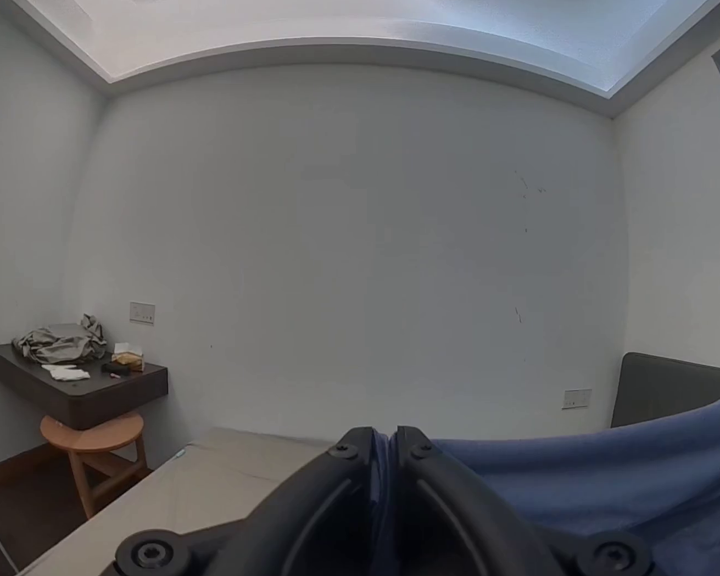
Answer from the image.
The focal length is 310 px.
depth of the point at column 545, row 63: 1.21m.
the point at column 629, row 271 camera range: 1.23m.
the point at column 408, row 148 depth estimate: 1.32m.
est. distance the point at column 408, row 268 to the point at column 629, row 420: 1.33m.
depth at the point at column 374, row 44: 1.21m.
direct distance the point at column 408, row 148–the point at column 545, row 63: 0.97m.
the point at column 629, row 420 depth value: 1.03m.
